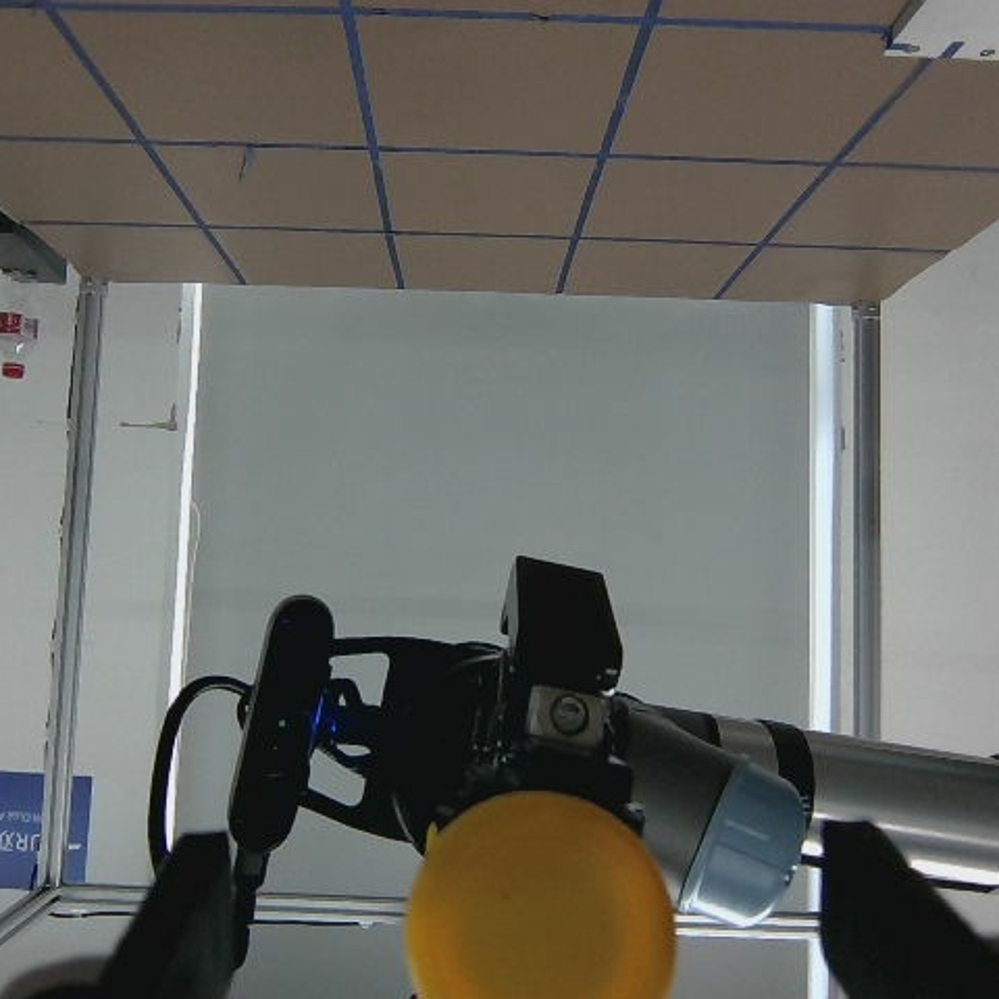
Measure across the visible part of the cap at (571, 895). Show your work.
Physical span ≈ 5.6 cm
Edges: (413, 895), (669, 895)
Span in the image = 669 - 413 = 256 px
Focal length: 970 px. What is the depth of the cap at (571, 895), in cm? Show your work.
Distance from the camera = focal length · physical span / span in the image = 970 · 5.6 / 256 = 21.2 cm
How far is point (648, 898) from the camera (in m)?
0.202
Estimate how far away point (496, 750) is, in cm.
27.5
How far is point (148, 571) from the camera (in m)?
2.575
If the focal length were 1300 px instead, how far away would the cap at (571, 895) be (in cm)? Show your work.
Distance from the camera = focal length · physical span / span in the image = 1300 · 5.6 / 256 = 28.4 cm
